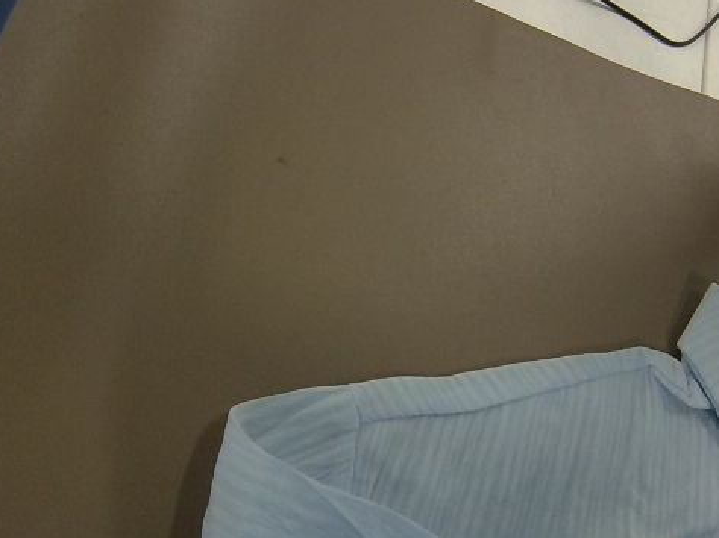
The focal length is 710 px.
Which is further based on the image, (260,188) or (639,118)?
(639,118)

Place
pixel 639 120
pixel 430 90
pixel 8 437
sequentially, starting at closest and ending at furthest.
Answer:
1. pixel 8 437
2. pixel 430 90
3. pixel 639 120

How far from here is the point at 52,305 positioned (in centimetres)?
25.1

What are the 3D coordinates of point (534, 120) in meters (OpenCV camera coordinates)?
(0.083, -0.071, 0.334)

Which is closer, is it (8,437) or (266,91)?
(8,437)

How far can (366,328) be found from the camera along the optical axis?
282 millimetres

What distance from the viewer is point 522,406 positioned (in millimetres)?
292

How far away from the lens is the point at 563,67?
34.7cm

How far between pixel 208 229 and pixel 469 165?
12.0 cm

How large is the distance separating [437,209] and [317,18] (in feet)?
0.330

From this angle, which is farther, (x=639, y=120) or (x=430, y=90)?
(x=639, y=120)

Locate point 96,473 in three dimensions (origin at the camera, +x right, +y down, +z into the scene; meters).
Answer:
(-0.089, 0.069, 0.241)

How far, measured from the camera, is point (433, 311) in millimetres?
293

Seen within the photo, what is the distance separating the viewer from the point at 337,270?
0.936 ft

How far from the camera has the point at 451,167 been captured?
1.029ft

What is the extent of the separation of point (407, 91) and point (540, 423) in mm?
156

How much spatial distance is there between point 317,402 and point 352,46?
15.8 centimetres

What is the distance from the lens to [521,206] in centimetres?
31.9

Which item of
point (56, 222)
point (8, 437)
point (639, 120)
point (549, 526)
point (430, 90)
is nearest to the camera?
point (8, 437)

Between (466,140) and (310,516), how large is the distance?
0.174 m

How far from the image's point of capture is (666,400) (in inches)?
12.29

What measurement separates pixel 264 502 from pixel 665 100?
278 mm

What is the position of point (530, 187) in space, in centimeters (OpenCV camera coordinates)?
(7.9, -3.8, 32.3)
